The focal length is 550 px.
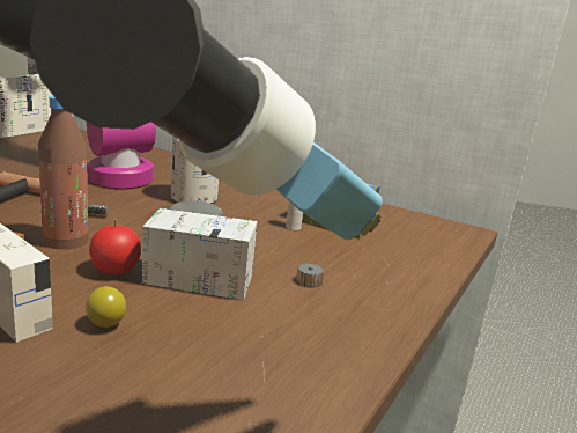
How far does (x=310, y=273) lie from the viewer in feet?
2.32

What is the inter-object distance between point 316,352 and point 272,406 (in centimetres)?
10.2

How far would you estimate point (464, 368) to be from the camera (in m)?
1.12

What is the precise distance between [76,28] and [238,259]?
1.465 ft

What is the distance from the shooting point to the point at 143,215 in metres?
0.88

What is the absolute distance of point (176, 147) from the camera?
91.8cm

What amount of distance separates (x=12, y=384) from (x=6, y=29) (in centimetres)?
34.5

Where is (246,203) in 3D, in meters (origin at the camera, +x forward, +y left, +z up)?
(0.993, 0.076, 0.024)

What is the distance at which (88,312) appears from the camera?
1.800 feet

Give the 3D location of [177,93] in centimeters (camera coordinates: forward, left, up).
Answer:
(22.9, 4.7, 5.2)

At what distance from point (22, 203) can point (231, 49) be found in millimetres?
556

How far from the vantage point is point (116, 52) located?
0.22 m

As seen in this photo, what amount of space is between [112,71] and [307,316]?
467 millimetres

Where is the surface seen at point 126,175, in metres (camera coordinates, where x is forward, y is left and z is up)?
(0.981, 0.297, 0.076)

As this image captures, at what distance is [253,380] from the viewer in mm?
521

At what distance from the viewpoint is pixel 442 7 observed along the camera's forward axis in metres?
0.97

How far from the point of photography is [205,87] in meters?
0.26
